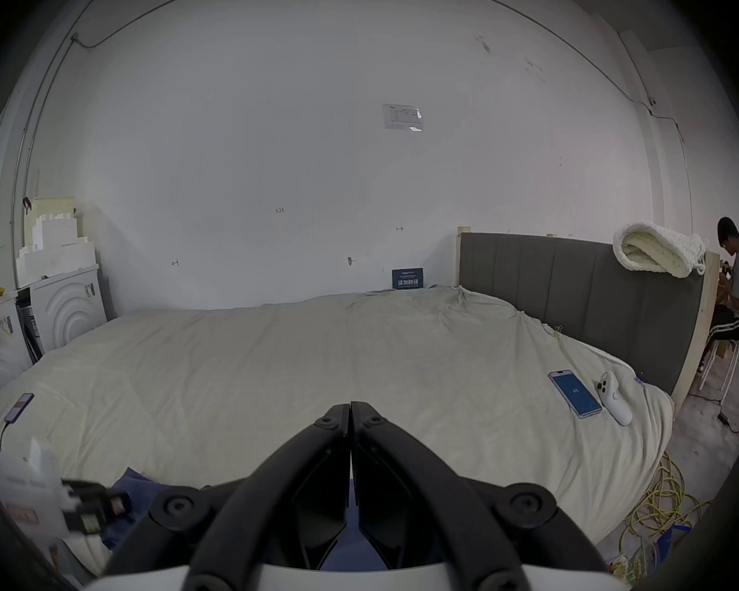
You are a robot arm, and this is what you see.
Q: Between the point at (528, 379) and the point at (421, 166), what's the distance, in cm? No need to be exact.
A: 115
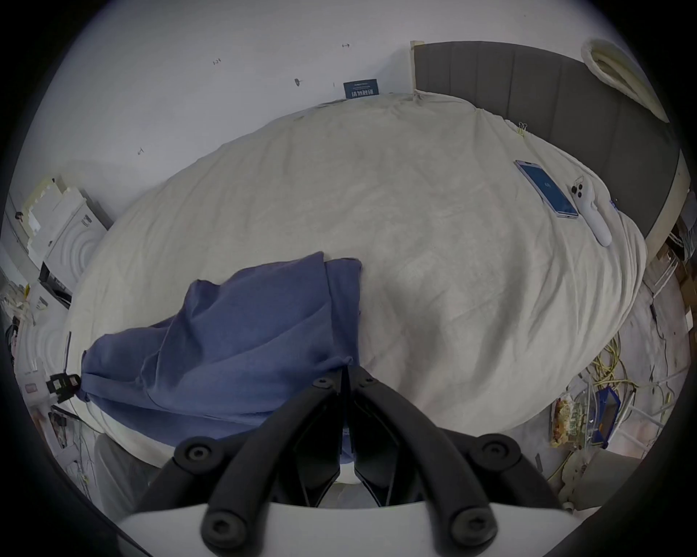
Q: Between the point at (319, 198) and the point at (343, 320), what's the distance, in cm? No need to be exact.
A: 19
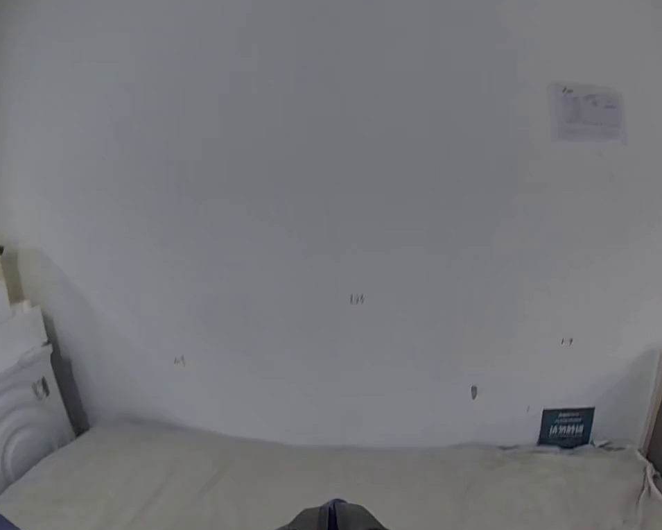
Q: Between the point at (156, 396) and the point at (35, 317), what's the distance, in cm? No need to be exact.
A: 63
